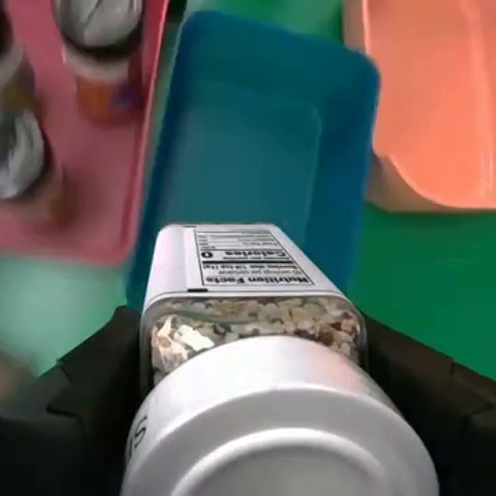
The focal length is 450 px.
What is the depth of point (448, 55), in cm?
35.3
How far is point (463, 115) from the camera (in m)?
0.350
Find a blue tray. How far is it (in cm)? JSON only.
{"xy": [265, 137], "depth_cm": 32.5}
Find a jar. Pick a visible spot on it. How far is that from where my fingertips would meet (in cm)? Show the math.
Where the fingertips would meet: pixel (238, 330), depth: about 11.0 cm
Jar: pixel (99, 22), depth: about 20.8 cm
Ahead = object depth - fingertip depth = 20.8 - 11.0 = 9.8 cm
Right of the fingertips: about -5.6 cm
Down from the fingertips: about -12.7 cm
Total distance = sqrt(ahead^2 + right^2 + down^2) = sqrt(9.8^2 + (-5.6)^2 + (-12.7)^2) = 17.0 cm
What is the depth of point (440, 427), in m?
0.065
